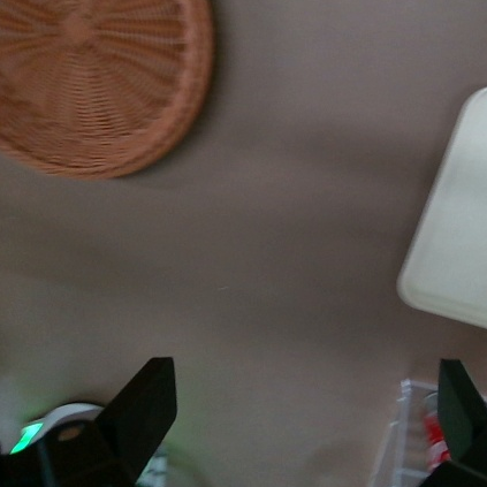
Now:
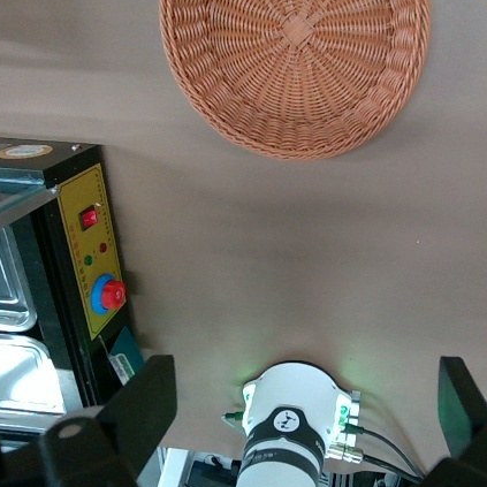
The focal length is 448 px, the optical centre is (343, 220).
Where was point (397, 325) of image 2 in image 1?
[203, 377]
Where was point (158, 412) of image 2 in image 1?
on the gripper
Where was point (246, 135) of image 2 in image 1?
[8, 139]
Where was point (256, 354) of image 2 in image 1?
[48, 387]
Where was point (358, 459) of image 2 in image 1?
out of view
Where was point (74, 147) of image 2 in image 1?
out of view
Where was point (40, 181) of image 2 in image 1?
out of view
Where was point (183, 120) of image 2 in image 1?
out of view
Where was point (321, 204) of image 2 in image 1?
[117, 230]
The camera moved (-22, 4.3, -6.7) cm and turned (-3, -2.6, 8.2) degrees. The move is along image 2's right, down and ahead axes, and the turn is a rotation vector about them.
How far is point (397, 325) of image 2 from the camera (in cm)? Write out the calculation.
In image 1: (203, 377)
Lens distortion: small
Without the rotation = (203, 377) rotated by (3, 2.6, -8.2) degrees = (249, 366)
Parallax in x = 249 - 397 = -148 px
Pixels from centre = 249 - 343 = -94 px
Depth = (focal length × move right - pixels from centre × move ahead) / parallax = (448 × (-22) - (-94) × (-6.7)) / (-148) = (-9856 - 629.8) / (-148) = -10485.8 / (-148) = 70.8 cm
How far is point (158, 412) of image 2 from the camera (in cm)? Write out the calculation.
In image 1: it moves with the camera, so can't triangulate
Estimated depth ≈ 13.5 cm
